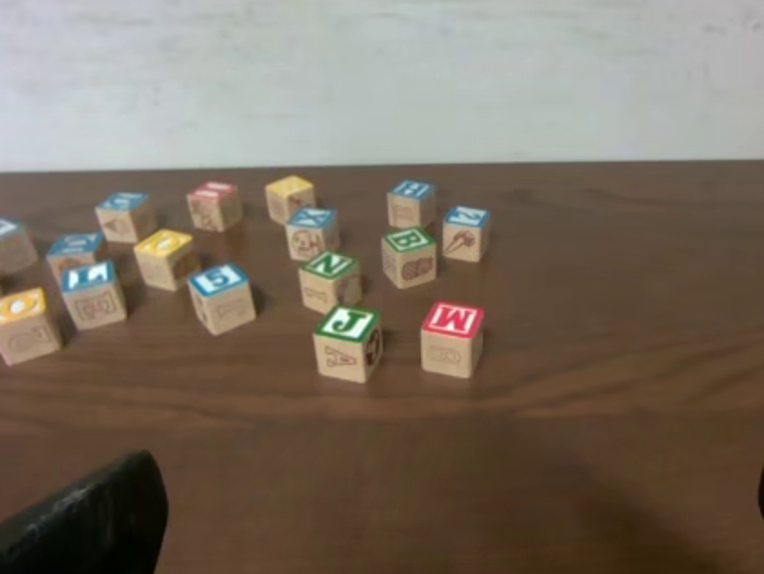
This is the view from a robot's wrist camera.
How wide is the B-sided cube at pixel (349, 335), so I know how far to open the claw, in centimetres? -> roughly 4.0 cm
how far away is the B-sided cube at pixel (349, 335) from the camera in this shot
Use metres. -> roughly 0.327 m
